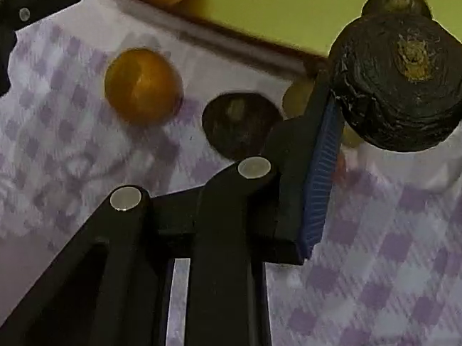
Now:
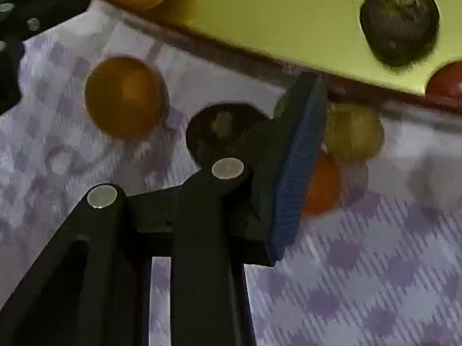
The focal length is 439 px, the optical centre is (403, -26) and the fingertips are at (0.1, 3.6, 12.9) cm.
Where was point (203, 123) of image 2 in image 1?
[218, 109]
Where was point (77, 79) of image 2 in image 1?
[93, 70]
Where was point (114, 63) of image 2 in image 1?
[132, 55]
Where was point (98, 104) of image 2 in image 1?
[118, 89]
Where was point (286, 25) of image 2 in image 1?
[293, 23]
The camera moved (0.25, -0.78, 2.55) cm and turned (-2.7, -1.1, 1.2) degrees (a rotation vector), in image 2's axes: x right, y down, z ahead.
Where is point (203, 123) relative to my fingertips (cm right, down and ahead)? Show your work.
Same point in image 1: (218, 109)
Lens distortion: too large to triangulate
Estimated depth ≈ 16.5 cm
Right of the camera ≈ -8.5 cm
Down from the camera ≈ 6.3 cm
From the fingertips = (right, down, depth) − fingertips = (-8.5, 6.3, 16.5) − (0.1, 3.6, 12.9) = (-8.6, 2.7, 3.6) cm
Is that point where the fingertips would close? no
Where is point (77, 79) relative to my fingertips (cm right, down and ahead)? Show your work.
Same point in image 1: (93, 70)
Lens distortion: too large to triangulate
Estimated depth ≈ 19.8 cm
Right of the camera ≈ -19.0 cm
Down from the camera ≈ 6.1 cm
From the fingertips = (right, down, depth) − fingertips = (-19.0, 6.1, 19.8) − (0.1, 3.6, 12.9) = (-19.1, 2.5, 6.9) cm
Is that point where the fingertips would close? no
